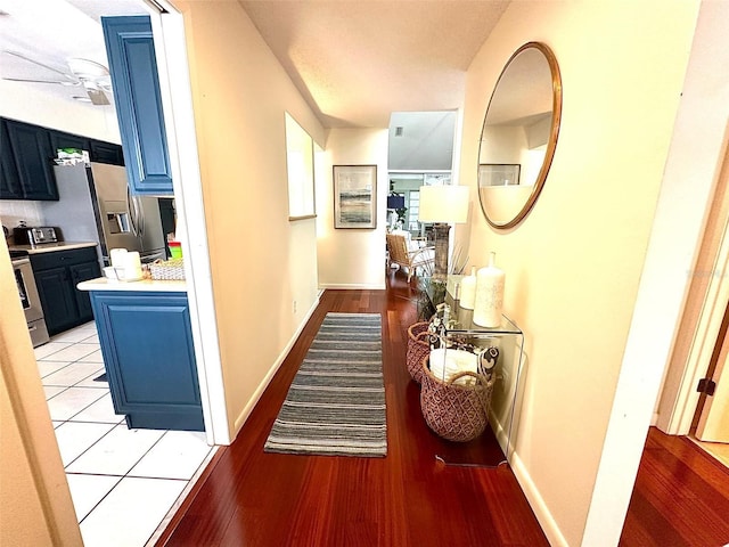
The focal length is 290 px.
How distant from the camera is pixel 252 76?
1837 millimetres

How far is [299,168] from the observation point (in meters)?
3.11

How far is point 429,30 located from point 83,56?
2.97 metres

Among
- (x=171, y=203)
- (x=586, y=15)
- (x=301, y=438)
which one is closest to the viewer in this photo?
(x=586, y=15)

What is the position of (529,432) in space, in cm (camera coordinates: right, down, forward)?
(76, 74, 133)

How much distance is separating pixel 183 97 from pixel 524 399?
6.83 ft

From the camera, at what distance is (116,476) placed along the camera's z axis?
56.7 inches

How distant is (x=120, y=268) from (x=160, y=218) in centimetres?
294

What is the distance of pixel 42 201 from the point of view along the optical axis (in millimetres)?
3211

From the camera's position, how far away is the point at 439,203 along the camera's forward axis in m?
2.05

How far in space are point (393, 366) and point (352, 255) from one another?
245cm

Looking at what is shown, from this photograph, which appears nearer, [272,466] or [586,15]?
[586,15]

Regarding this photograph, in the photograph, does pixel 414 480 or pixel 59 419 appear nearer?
pixel 414 480

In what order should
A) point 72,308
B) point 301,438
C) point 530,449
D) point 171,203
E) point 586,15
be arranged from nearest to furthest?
point 586,15
point 530,449
point 301,438
point 72,308
point 171,203

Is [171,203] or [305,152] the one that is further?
[171,203]

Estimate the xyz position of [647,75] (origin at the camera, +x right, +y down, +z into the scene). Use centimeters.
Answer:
(77, -53, 78)

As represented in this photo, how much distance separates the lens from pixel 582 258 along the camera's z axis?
1.01 meters

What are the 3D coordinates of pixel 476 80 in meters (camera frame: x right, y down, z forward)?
(0.85, -1.46, 2.17)

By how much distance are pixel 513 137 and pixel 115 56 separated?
6.64 ft

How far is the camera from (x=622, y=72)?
0.86 metres

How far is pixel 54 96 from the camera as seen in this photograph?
3.32 meters

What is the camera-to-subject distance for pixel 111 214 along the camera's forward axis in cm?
339

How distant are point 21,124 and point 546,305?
4.85 meters
